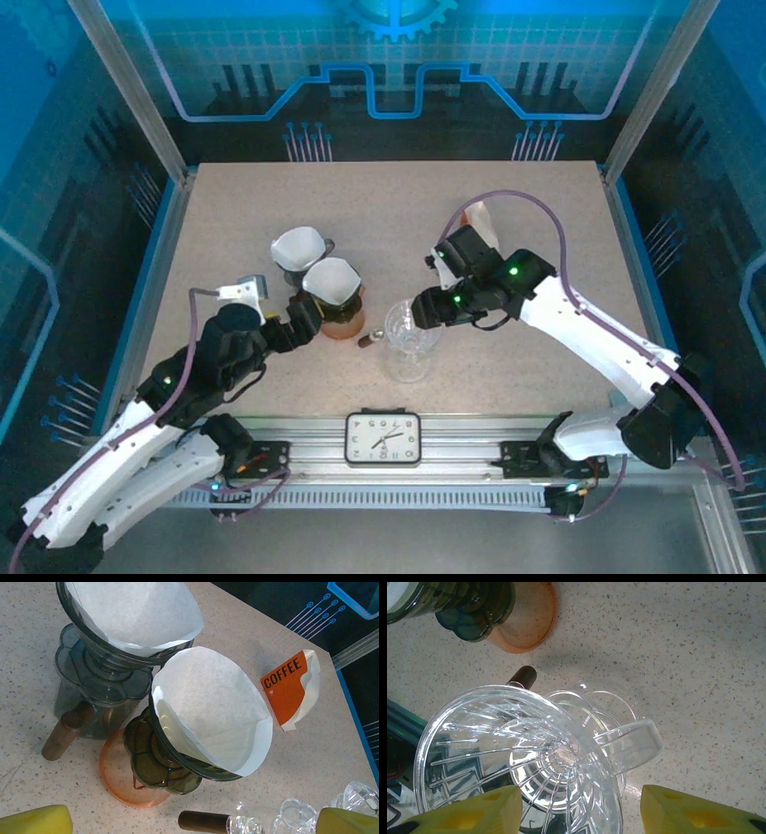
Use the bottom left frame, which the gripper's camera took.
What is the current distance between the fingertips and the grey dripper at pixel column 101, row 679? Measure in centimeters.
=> Looks like 17.8 cm.
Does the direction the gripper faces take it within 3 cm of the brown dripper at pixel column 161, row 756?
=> No.
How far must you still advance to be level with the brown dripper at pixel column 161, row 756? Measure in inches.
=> Around 5.2 in forward.
